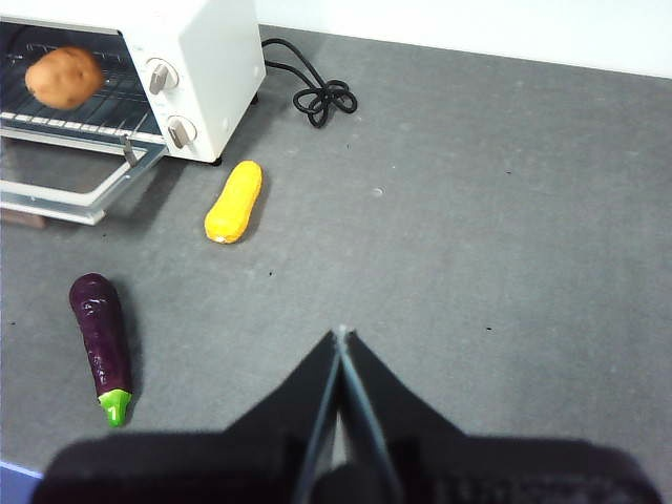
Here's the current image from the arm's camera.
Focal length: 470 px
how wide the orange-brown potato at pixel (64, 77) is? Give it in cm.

8.5 cm

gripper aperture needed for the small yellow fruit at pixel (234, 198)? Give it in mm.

44 mm

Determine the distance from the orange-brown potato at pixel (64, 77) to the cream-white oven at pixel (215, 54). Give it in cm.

17.4 cm

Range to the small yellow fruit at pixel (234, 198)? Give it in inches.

22.2 in

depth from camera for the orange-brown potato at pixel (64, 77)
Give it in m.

0.547 m

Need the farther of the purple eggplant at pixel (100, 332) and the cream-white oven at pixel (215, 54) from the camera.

the cream-white oven

